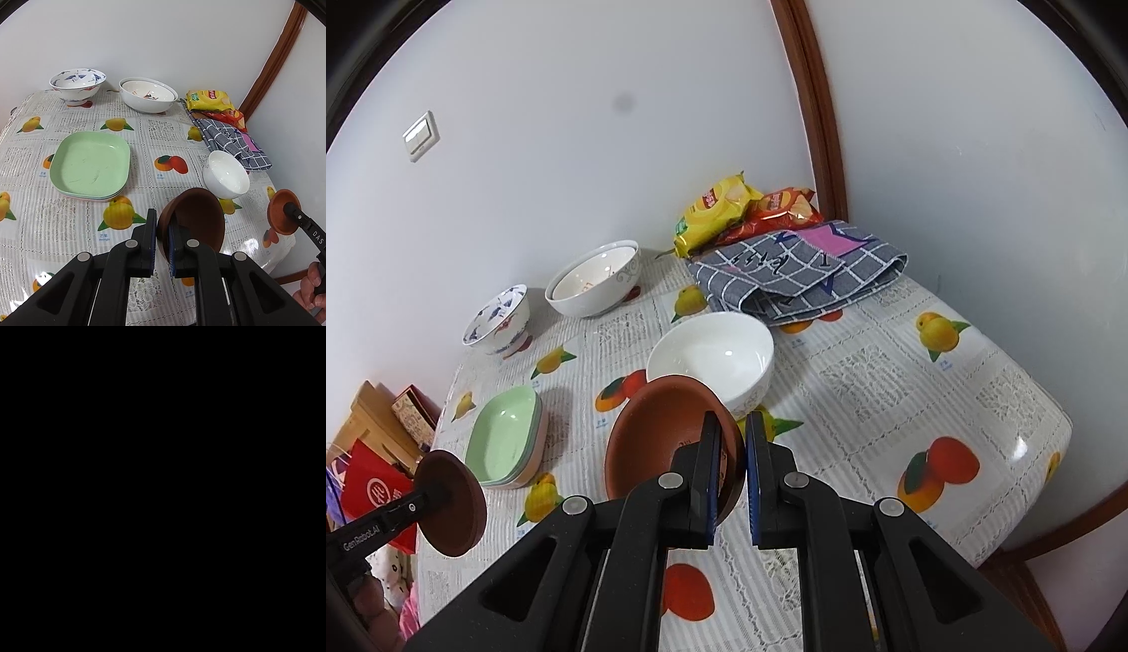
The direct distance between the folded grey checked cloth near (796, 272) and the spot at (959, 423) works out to 0.283 m.
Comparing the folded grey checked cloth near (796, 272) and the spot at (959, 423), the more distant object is the folded grey checked cloth near (796, 272).
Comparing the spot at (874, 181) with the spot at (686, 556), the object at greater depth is the spot at (874, 181).
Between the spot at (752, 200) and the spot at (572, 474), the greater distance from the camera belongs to the spot at (752, 200).
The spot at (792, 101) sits 0.523 m from the camera.
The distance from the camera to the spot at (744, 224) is 0.526 m.
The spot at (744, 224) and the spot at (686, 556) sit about 0.504 m from each other.
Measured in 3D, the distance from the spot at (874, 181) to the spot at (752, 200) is 0.273 m.
